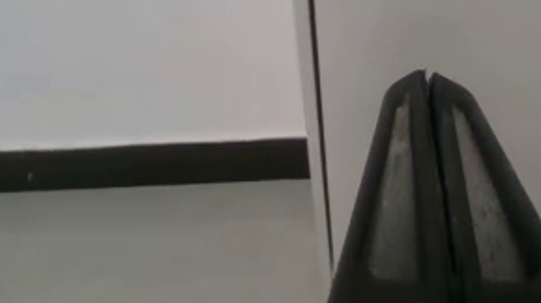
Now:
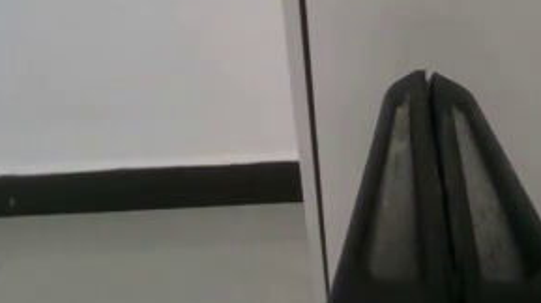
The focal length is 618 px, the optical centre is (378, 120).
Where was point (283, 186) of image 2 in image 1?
[291, 162]
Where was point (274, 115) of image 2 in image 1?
[281, 93]
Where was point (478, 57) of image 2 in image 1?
[469, 18]
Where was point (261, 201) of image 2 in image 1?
[270, 177]
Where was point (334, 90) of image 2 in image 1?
[338, 49]
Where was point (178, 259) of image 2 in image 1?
[189, 229]
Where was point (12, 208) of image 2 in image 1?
[30, 182]
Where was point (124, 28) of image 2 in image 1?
[139, 8]
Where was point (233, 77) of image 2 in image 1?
[241, 55]
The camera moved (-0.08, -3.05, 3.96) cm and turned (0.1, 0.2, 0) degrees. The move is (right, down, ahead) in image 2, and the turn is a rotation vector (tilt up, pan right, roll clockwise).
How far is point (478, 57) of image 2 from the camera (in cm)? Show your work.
Same point in image 1: (469, 18)
Lens distortion: small
Without the rotation = (469, 18) rotated by (-0.1, -0.2, 0) degrees = (467, 19)
Disparity in y = 19 - 57 = -38 px
Pixels from centre = 19 - 120 = -101 px
Depth = (focal length * move down - pixels from centre * move ahead) / disparity = (618 * (-3.05) - (-101) * 3.96) / (-38) = (-1884.9 - (-399.96)) / (-38) = -1484.94 / (-38) = 39.1 cm
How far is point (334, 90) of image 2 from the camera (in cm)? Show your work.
Same point in image 1: (338, 49)
Lens distortion: small
Without the rotation = (338, 49) rotated by (-0.1, -0.2, 0) degrees = (336, 50)
Disparity in y = 50 - 90 = -40 px
Pixels from centre = 50 - 120 = -70 px
Depth = (focal length * move down - pixels from centre * move ahead) / disparity = (618 * (-3.05) - (-70) * 3.96) / (-40) = (-1884.9 - (-277.2)) / (-40) = -1607.7 / (-40) = 40.2 cm
